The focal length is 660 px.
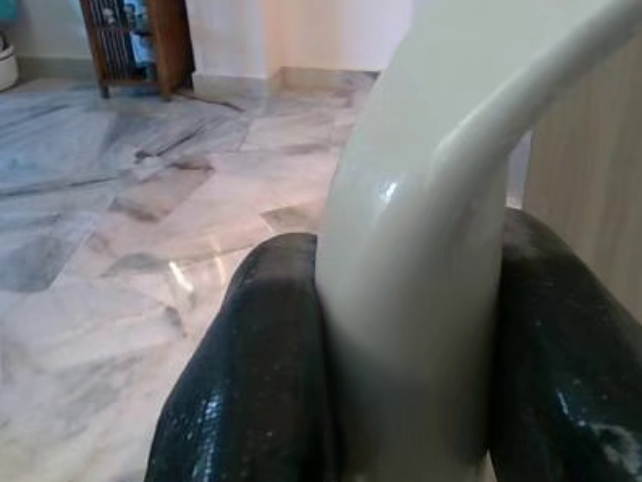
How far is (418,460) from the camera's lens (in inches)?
2.95

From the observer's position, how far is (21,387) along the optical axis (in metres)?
1.21

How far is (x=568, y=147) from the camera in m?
0.51

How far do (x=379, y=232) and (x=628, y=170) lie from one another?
1.624 feet

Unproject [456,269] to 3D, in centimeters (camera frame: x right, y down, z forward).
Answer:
(1.3, 0.3, 6.2)

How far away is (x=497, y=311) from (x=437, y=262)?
1.1cm

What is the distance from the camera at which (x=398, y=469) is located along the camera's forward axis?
0.249 ft

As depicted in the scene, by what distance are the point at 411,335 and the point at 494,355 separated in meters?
0.01

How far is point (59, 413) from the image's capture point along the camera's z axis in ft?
3.74

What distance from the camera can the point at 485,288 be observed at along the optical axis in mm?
65

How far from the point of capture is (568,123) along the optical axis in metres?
0.50

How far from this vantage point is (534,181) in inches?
20.90

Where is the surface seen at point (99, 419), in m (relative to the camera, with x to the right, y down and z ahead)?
(-0.383, 0.309, 1.119)

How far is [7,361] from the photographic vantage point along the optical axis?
1272mm

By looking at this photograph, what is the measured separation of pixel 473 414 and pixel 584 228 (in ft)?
1.65

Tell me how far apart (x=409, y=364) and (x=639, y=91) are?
1.549ft

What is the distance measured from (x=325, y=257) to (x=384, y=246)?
11 millimetres

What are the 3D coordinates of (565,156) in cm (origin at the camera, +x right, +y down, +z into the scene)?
(18.9, -6.6, 51.1)
